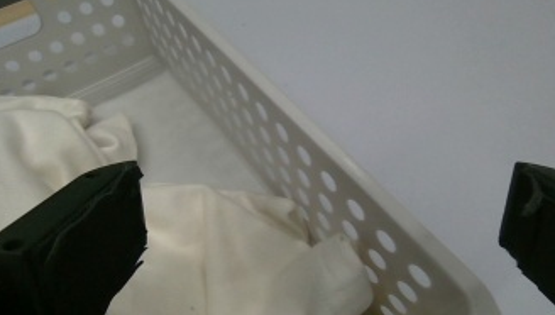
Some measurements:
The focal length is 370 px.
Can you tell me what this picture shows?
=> A perforated plastic basket with cream fabric inside sits on a pale surface, with two dark gripper fingers at the edges of the view.
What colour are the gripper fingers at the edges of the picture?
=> The gripper fingers are black.
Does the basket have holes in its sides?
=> Yes, rows of holes.
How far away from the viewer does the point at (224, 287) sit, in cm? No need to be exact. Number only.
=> 17
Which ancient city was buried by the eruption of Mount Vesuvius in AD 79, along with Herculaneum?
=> Pompeii was buried by that eruption.
